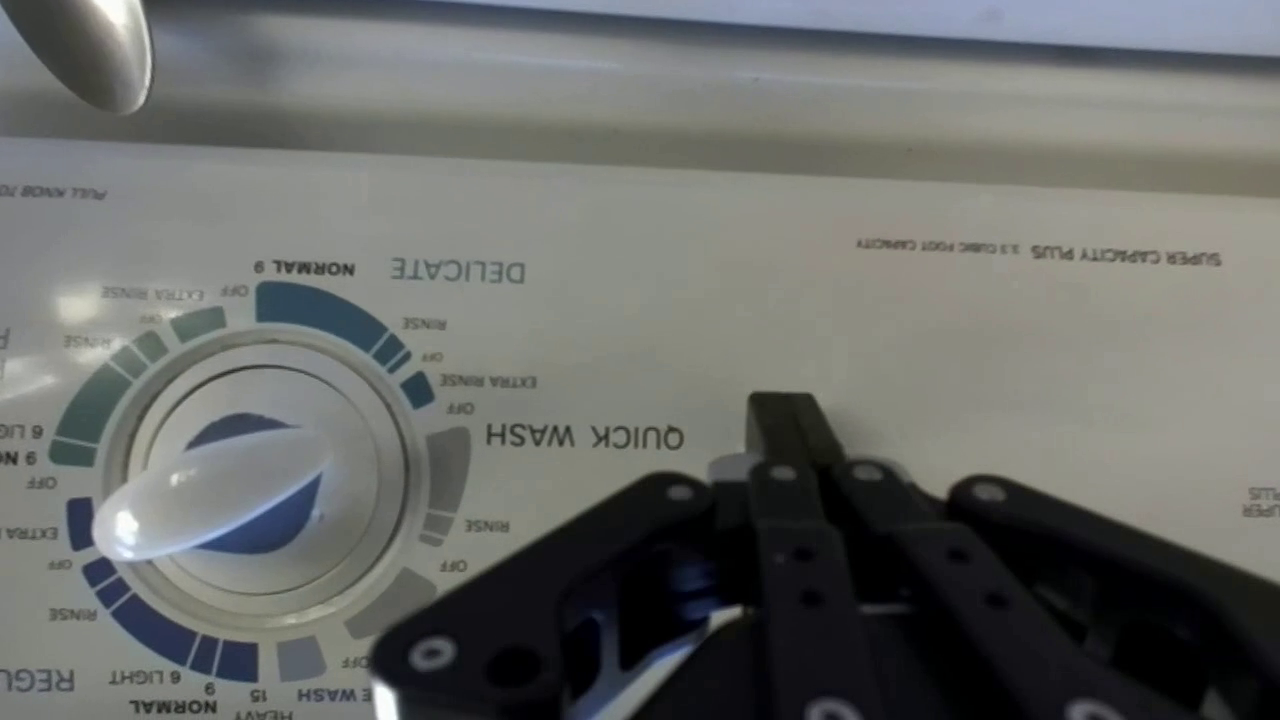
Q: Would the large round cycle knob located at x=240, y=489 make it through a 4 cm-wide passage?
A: no
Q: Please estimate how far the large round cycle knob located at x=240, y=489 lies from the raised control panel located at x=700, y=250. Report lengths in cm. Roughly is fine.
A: 11 cm
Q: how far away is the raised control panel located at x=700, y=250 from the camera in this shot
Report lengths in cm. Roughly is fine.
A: 18 cm
